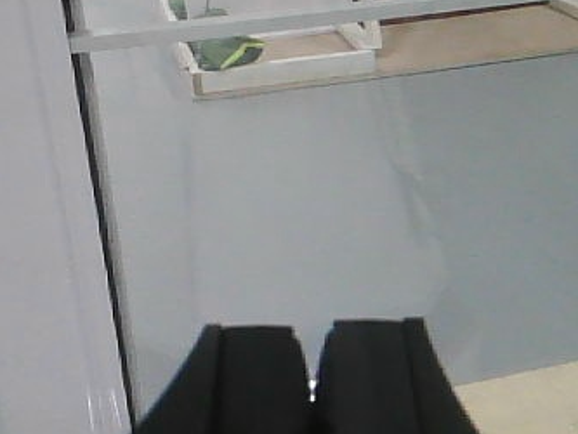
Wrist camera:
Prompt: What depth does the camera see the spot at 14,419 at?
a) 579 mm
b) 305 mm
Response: a)

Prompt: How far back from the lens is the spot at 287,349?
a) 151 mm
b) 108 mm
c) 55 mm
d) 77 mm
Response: b)

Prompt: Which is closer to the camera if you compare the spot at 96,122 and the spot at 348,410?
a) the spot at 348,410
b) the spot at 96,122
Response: a)

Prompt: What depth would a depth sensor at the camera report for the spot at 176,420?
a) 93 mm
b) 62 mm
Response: a)

